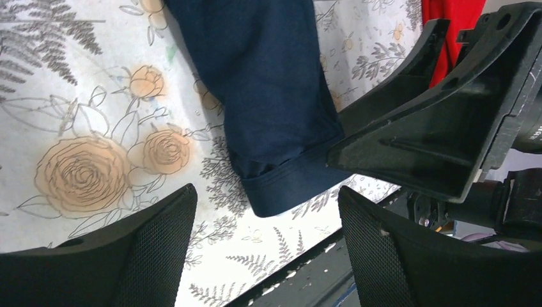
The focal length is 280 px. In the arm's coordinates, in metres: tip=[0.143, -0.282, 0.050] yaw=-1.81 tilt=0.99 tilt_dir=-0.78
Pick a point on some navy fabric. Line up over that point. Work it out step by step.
Navy fabric: at (251, 38)
Where the gripper would land: (226, 180)
Offset right in the image ≈ -0.001 m
Offset up in the image ≈ 0.085 m
Image right, in the arm's axes = (cos(yaw), sin(yaw)) = (cos(-1.81), sin(-1.81)) = (-0.237, -0.972)
Image up, in the arm's axes = (-sin(yaw), cos(yaw)) = (0.972, -0.237)
Move = offset right * image right + offset up * image up = -0.001 * (-0.237, -0.972) + 0.085 * (0.972, -0.237) = (0.083, -0.019) m
New position = tip + move = (0.143, -0.282) + (0.083, -0.019) = (0.226, -0.301) m
Distance to move = sqrt(0.083^2 + (-0.019)^2) = 0.085 m
Lined up to begin with (within 0.02 m)? 0.085 >= 0.02, so no
